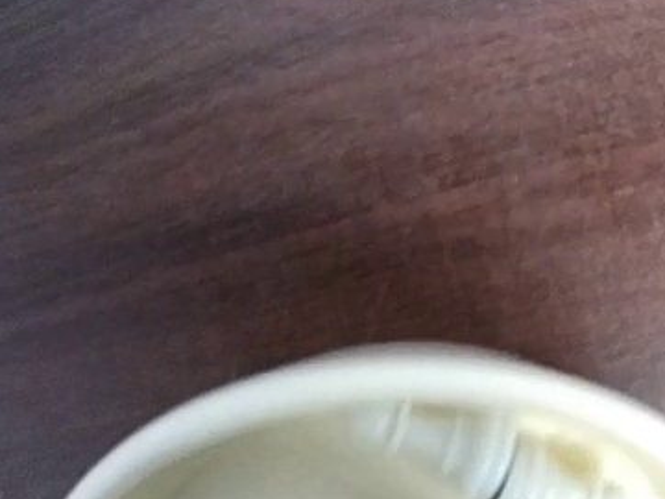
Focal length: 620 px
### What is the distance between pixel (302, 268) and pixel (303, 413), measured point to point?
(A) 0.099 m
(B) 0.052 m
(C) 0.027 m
C

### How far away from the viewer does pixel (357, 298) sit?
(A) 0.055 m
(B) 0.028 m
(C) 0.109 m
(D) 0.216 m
C

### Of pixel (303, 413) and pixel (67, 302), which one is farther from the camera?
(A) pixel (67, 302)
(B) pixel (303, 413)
A

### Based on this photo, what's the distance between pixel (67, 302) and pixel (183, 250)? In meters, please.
0.027 m

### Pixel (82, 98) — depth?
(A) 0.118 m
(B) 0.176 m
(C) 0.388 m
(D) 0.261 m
A

